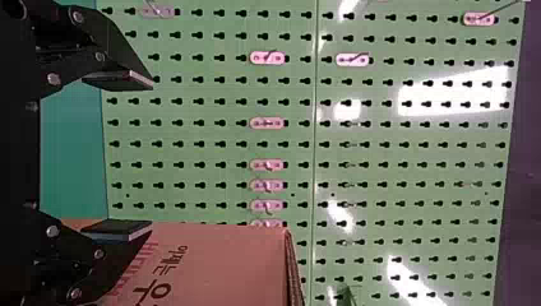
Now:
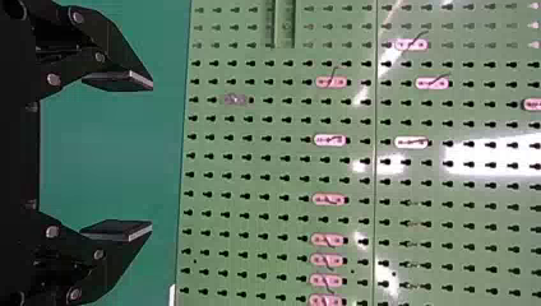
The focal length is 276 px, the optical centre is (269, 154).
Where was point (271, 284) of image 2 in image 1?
[210, 213]
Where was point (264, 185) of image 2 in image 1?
[198, 110]
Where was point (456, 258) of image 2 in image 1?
[391, 175]
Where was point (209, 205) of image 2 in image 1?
[139, 135]
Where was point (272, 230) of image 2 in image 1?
[209, 157]
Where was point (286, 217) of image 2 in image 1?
[223, 143]
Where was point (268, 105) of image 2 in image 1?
[197, 18]
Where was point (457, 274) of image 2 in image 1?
[391, 191]
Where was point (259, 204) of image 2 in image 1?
[194, 130]
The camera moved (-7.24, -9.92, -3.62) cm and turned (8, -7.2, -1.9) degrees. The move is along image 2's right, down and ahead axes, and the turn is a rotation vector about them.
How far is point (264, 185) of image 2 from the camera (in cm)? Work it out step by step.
Same point in image 1: (198, 110)
Lens distortion: small
Corrected for the turn = (198, 110) rotated by (-8, 7.2, 1.9) degrees = (236, 148)
Disparity in y = 148 - 185 = -37 px
Pixels from centre = 148 - 154 = -6 px
Depth = (focal length * move down - pixels from centre * move ahead) / disparity = (276 * (-9.92) - (-6) * (-3.62)) / (-37) = (-2737.92 - 21.72) / (-37) = -2759.64 / (-37) = 74.6 cm
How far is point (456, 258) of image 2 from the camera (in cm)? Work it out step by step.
Same point in image 1: (391, 175)
Lens distortion: small
Corrected for the turn = (391, 175) rotated by (-8, 7.2, 1.9) degrees = (437, 222)
Disparity in y = 222 - 258 = -36 px
Pixels from centre = 222 - 154 = 68 px
Depth = (focal length * move down - pixels from centre * move ahead) / disparity = (276 * (-9.92) - 68 * (-3.62)) / (-36) = (-2737.92 - (-246.16)) / (-36) = -2491.76 / (-36) = 69.2 cm
